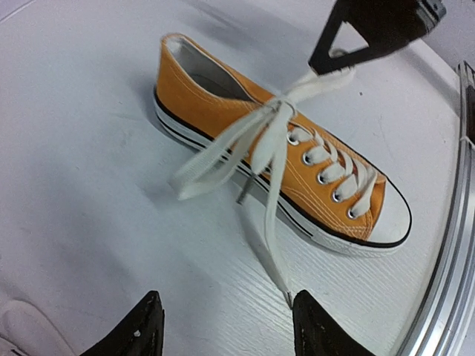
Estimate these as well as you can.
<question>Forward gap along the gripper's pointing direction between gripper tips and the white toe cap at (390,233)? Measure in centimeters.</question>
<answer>Around 6.4 cm forward.</answer>
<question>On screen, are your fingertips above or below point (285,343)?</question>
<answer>In the image, the fingertips are above point (285,343).</answer>
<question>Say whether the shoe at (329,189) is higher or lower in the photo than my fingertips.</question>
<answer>The shoe at (329,189) is higher in the photo.</answer>
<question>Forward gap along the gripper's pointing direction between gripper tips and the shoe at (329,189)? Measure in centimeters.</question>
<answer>Around 7.7 cm forward.</answer>
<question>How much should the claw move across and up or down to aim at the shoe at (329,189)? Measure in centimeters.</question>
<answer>Roughly 6.4 cm to the right and 0.9 cm up.</answer>
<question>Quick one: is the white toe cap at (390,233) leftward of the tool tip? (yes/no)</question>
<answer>no</answer>
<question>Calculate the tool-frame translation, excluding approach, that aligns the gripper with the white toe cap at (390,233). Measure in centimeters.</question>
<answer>The in-plane displacement from the gripper axis to the white toe cap at (390,233) amounts to 11.8 cm to the right and 2.2 cm down.</answer>
